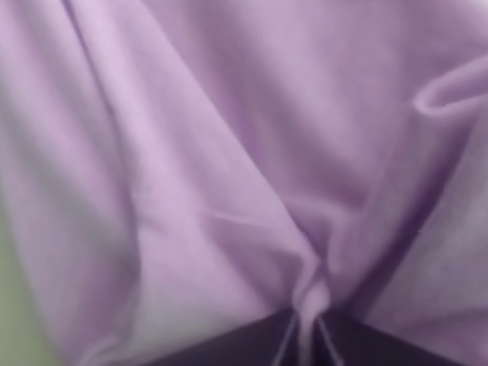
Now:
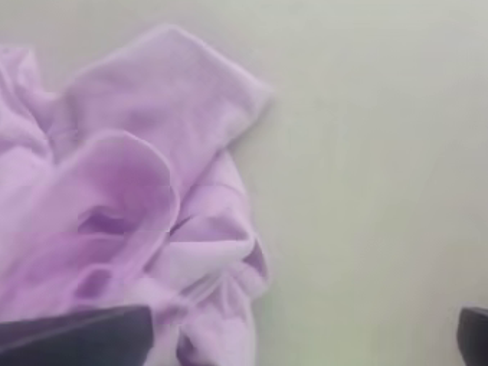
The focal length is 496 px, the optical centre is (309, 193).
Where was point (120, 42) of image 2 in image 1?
out of view
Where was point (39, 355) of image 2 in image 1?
on the gripper
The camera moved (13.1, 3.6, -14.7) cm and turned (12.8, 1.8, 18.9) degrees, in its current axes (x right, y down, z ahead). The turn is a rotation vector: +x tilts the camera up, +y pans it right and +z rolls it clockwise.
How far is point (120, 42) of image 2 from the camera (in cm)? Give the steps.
In image 1: out of view, so can't triangulate
Depth ≈ 26.6 cm
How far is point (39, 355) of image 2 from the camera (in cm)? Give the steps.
In image 1: it moves with the camera, so can't triangulate
Depth ≈ 6.1 cm
